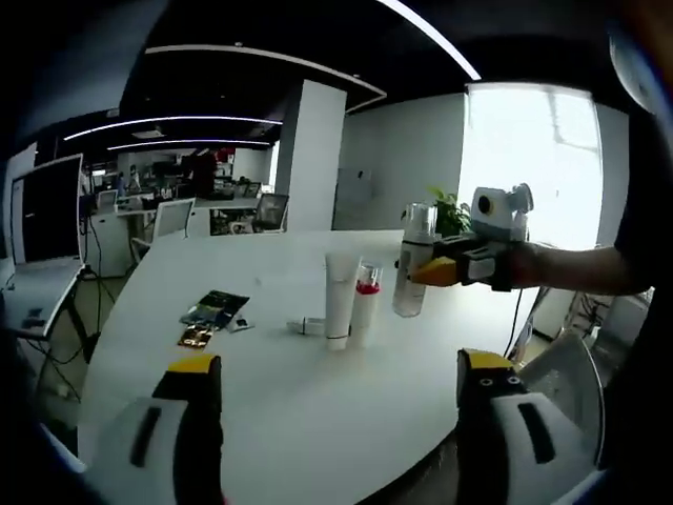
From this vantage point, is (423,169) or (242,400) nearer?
(242,400)

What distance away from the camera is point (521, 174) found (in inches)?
65.47

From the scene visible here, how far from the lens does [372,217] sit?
3542mm

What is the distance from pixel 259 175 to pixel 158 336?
19.415 feet

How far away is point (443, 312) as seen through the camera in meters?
0.547

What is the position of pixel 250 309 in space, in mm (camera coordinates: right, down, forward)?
(-208, 132, 473)

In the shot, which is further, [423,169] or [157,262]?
[423,169]

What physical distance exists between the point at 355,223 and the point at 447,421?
3.668 m

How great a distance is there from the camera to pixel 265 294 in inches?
21.89

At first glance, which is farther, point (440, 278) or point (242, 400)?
point (242, 400)

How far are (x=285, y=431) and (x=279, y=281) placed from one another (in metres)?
0.462

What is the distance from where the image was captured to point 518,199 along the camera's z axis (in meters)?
0.199

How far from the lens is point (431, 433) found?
21.1 cm

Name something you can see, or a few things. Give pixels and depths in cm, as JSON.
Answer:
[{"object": "white table", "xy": [315, 410], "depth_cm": 25.2}, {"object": "red-capped bottle", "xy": [365, 305], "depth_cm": 37.5}, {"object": "standing white tube", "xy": [339, 300], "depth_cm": 35.4}, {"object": "plant", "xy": [450, 214], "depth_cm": 99.2}]

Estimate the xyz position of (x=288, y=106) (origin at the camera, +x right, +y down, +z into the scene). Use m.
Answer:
(-0.786, -2.213, 2.773)

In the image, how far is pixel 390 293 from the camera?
0.644 meters

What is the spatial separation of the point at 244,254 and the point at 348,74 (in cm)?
296.5

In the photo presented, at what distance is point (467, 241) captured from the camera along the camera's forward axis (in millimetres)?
249
